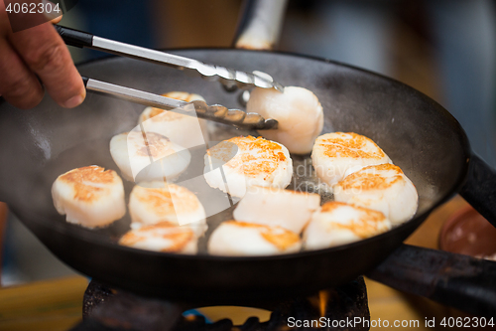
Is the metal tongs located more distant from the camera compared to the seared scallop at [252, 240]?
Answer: yes
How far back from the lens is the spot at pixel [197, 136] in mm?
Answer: 372
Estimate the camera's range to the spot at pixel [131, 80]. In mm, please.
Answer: 404
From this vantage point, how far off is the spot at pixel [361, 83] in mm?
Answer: 396
